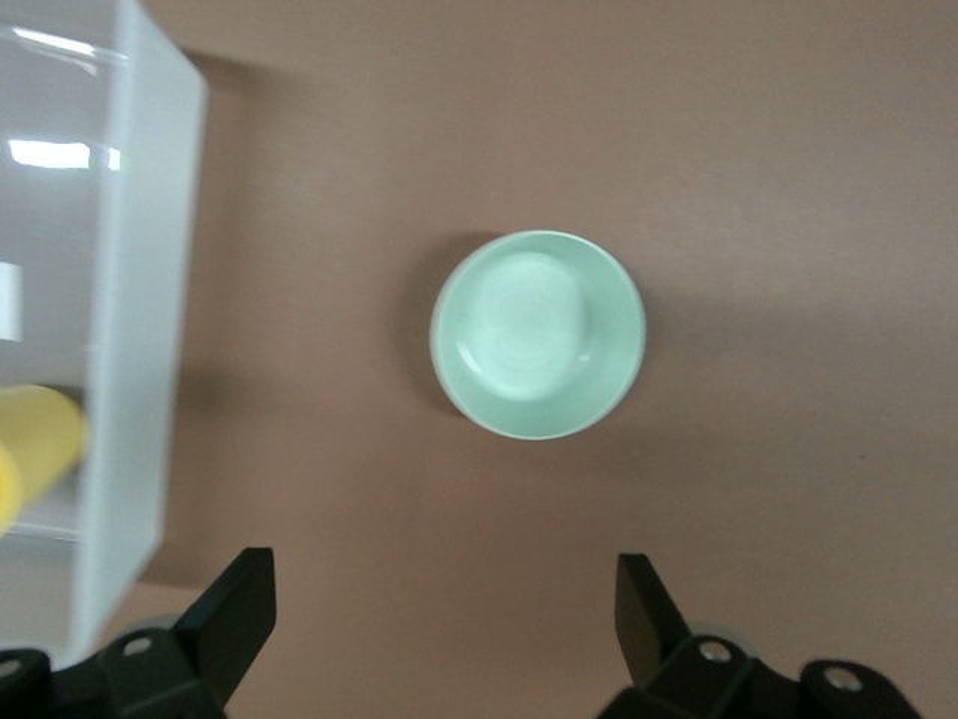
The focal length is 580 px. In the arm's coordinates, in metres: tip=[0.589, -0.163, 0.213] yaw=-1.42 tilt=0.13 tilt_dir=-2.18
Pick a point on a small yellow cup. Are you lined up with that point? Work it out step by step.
Small yellow cup: at (41, 423)
Where the gripper would land: (437, 405)
Gap right in the image ≈ -0.215 m
Gap up in the image ≈ 0.009 m (as if seen from straight overhead; perspective puts the point's pixel below the landing spot)
Image right, in the arm's axes = (cos(yaw), sin(yaw)) = (cos(-1.42), sin(-1.42)) = (0.150, -0.989)
Image up, in the arm's axes = (-sin(yaw), cos(yaw)) = (0.989, 0.150)
Move = gap right × image right + gap up × image up = -0.215 × (0.150, -0.989) + 0.009 × (0.989, 0.150) = (-0.023, 0.214) m
Target = tip + move = (0.589, -0.163) + (-0.023, 0.214) = (0.566, 0.051) m
Distance to move = √((-0.023)² + 0.214²) = 0.215 m
Lined up (within 0.02 m)? 0.215 ≥ 0.02, so no
